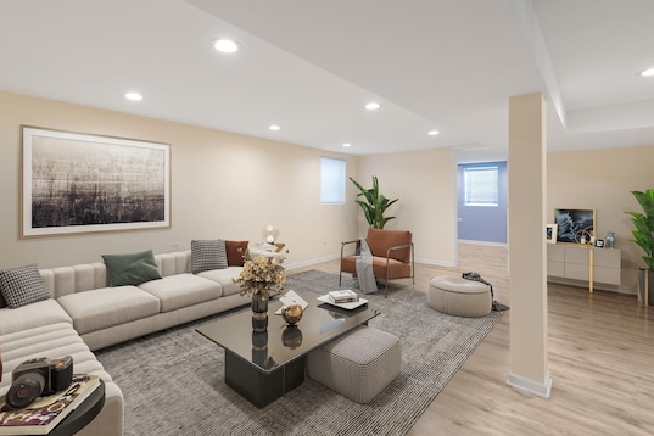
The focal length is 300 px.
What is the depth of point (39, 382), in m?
1.261
